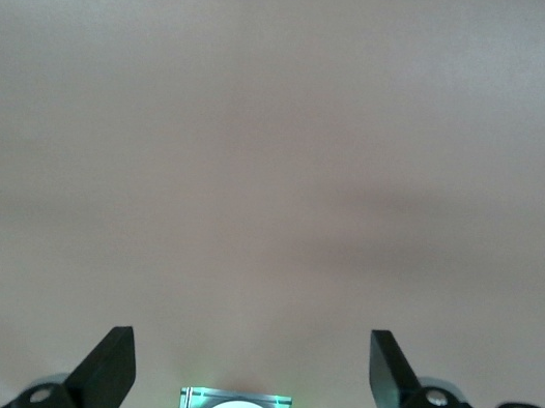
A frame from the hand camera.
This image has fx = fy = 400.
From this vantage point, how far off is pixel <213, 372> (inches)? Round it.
28in.
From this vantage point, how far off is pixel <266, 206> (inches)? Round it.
24in.
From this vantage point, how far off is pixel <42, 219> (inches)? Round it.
24in.
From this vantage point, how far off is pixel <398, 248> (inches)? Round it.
25in.
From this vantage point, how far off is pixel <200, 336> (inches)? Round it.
27in.
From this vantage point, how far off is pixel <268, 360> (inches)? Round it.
27in.
